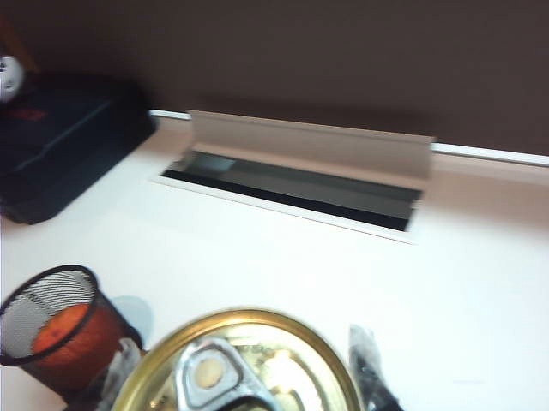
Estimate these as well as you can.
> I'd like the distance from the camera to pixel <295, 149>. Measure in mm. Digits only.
546
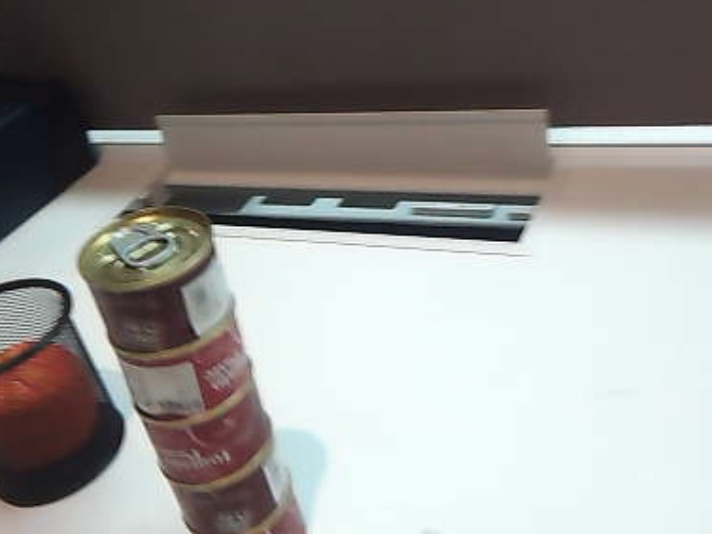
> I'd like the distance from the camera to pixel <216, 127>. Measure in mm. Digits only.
777
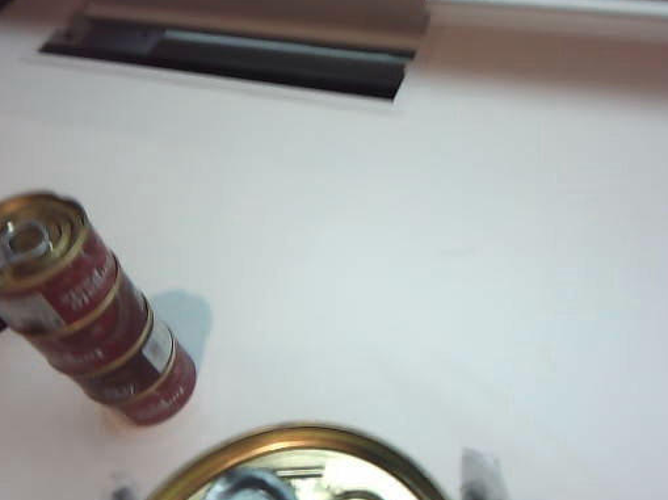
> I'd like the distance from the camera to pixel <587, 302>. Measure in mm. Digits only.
346
